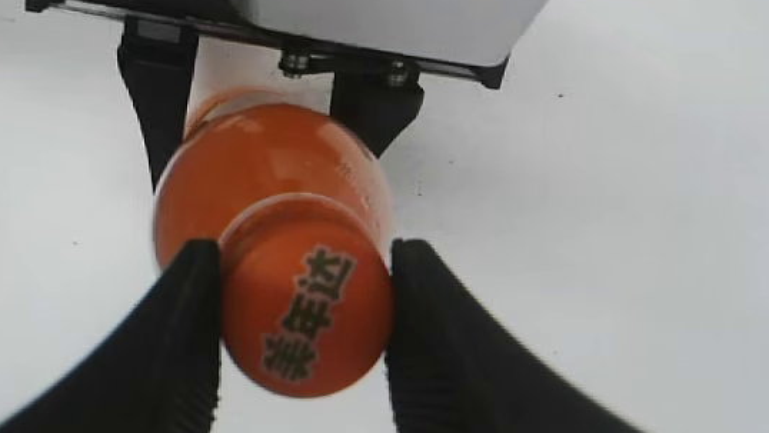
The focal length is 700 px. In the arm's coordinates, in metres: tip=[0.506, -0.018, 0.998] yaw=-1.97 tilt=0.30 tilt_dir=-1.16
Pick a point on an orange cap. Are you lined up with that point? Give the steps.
Orange cap: pixel (308, 315)
Spot straight below the gripper: (308, 294)
Offset right in the image ≈ -0.002 m
Offset up in the image ≈ 0.002 m
Image right, in the arm's axes = (cos(yaw), sin(yaw)) = (cos(-1.97), sin(-1.97)) = (-0.389, -0.921)
Image up, in the arm's axes = (-sin(yaw), cos(yaw)) = (0.921, -0.389)
Move = offset right * image right + offset up * image up = -0.002 * (-0.389, -0.921) + 0.002 * (0.921, -0.389) = (0.003, 0.001) m
New position = tip + move = (0.506, -0.018) + (0.003, 0.001) = (0.509, -0.017) m
Length of the move = sqrt(0.003^2 + 0.001^2) = 0.003 m
Lined up (within 0.02 m)? 0.003 < 0.02, so yes
